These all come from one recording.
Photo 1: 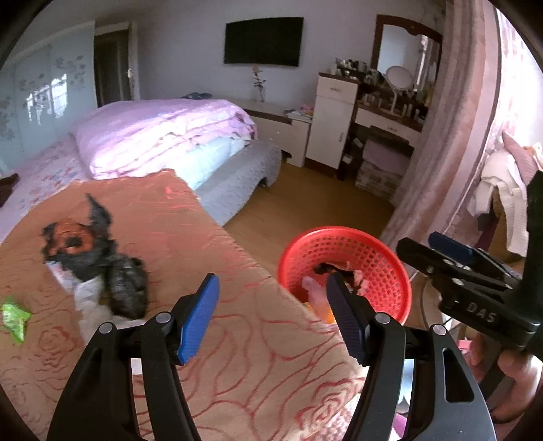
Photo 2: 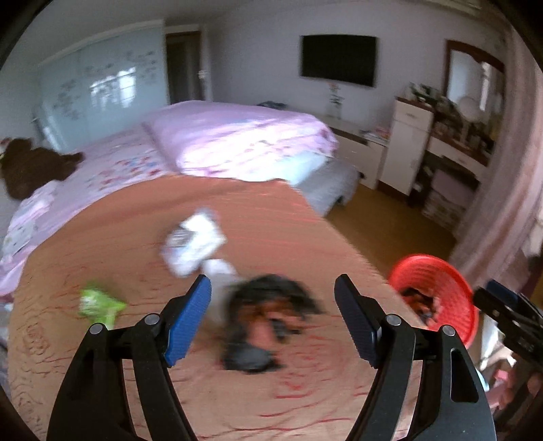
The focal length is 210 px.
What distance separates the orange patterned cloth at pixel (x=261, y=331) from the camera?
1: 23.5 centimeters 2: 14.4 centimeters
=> 2
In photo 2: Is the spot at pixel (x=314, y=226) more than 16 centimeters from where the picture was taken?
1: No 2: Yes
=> 2
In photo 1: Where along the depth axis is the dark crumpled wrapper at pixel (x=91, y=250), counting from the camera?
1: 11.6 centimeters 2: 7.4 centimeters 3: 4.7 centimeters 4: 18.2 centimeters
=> 1
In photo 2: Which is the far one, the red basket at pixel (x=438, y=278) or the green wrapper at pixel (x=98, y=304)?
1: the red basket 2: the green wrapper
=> 1
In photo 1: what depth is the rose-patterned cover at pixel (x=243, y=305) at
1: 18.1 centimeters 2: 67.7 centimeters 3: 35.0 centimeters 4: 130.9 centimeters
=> 1
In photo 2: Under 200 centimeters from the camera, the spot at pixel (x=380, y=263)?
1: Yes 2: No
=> 1
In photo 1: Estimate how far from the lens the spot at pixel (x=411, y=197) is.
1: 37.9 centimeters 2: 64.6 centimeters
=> 2
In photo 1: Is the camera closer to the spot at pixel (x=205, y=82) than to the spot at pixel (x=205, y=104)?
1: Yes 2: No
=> 2
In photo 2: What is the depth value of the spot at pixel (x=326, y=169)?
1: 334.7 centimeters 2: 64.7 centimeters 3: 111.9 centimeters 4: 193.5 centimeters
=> 3
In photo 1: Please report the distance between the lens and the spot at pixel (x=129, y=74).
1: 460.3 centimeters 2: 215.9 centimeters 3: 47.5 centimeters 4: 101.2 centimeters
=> 2
